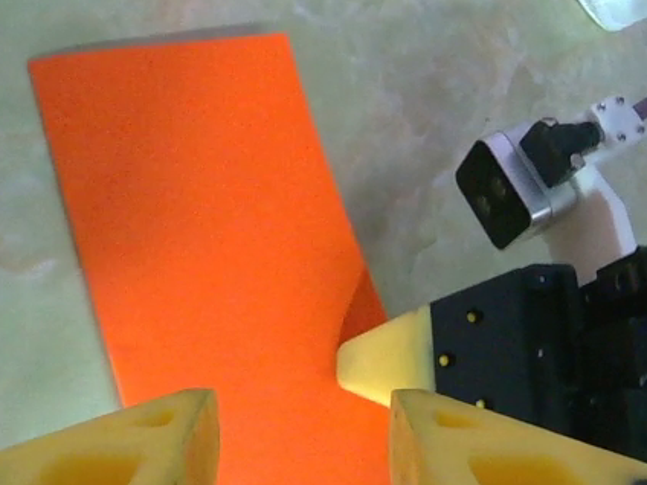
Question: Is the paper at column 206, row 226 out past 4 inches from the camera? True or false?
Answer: True

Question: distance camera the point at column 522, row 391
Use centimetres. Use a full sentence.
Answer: The camera sees the point at column 522, row 391 at a depth of 19.0 centimetres.

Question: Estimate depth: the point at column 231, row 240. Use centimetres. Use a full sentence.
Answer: Seen from the camera, the point at column 231, row 240 lies at a depth of 22.6 centimetres.

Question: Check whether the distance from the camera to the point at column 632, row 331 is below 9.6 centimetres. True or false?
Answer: False

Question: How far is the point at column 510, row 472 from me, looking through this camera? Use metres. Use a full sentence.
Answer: Seen from the camera, the point at column 510, row 472 lies at a depth of 0.075 metres.

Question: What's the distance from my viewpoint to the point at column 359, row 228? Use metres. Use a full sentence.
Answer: The point at column 359, row 228 lies at roughly 0.269 metres from the camera.

